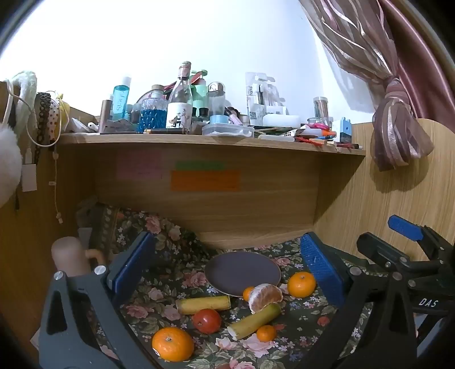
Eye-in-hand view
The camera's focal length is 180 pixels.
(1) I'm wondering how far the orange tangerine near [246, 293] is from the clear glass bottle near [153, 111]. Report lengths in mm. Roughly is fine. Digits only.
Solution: 404
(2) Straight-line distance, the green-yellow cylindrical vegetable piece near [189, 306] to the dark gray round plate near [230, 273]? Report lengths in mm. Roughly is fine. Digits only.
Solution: 173
